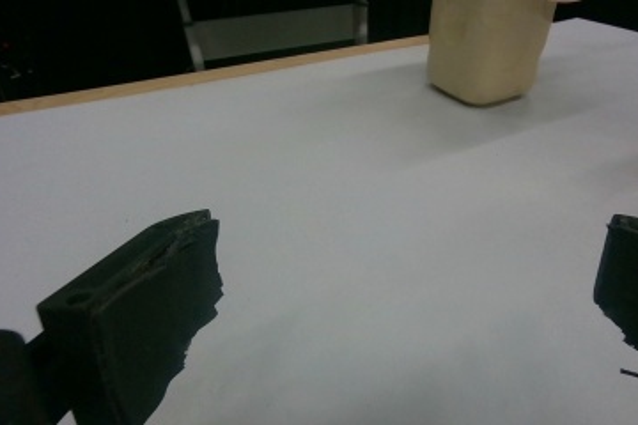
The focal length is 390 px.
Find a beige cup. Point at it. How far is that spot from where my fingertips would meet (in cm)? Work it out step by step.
Where the fingertips would meet: at (403, 238), depth ≈ 11.4 cm
Beige cup: at (488, 32), depth ≈ 30.0 cm
Ahead = object depth - fingertip depth = 30.0 - 11.4 = 18.6 cm
Right of the fingertips ≈ 8.3 cm
Down from the fingertips ≈ -14.9 cm
Distance = √(ahead² + right² + down²) = √(18.6² + 8.3² + (-14.9)²) = 25.2 cm
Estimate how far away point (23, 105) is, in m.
0.38
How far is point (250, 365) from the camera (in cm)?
15.4
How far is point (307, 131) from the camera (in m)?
0.31
